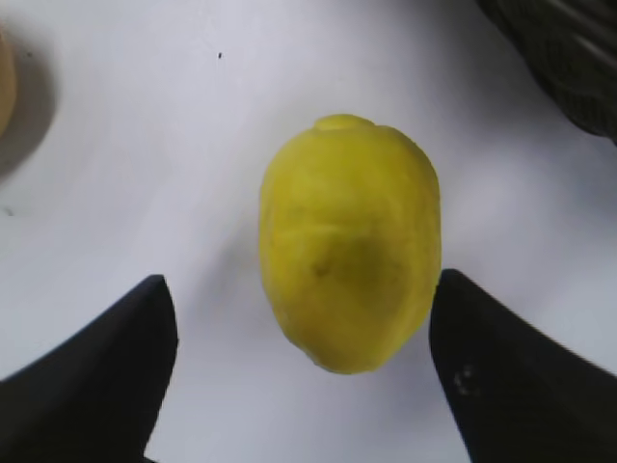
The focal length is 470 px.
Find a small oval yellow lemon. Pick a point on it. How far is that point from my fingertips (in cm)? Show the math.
Where the fingertips would meet: at (306, 313), depth ≈ 12.1 cm
Small oval yellow lemon: at (349, 241), depth ≈ 13.0 cm
Forward = object depth − fingertip depth = 13.0 − 12.1 = 0.9 cm
Right of the fingertips ≈ 1.2 cm
Down from the fingertips ≈ -1.8 cm
Distance = √(forward² + right² + down²) = √(0.9² + 1.2² + (-1.8)²) = 2.3 cm
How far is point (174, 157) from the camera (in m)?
0.181
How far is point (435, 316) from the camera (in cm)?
11.7
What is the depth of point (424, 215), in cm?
14.3
